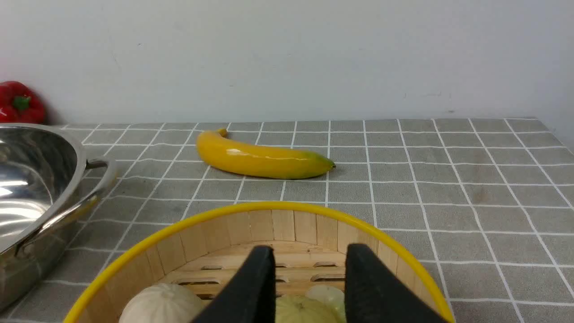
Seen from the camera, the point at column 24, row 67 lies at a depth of 57.6 centimetres.
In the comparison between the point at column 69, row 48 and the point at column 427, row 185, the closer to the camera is the point at column 427, row 185.
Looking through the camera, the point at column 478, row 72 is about 53.2 centimetres away.
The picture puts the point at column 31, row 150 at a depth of 43.9 centimetres.
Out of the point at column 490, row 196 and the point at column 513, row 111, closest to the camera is the point at column 490, row 196.
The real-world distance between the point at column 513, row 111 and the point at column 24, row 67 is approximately 68.3 centimetres.
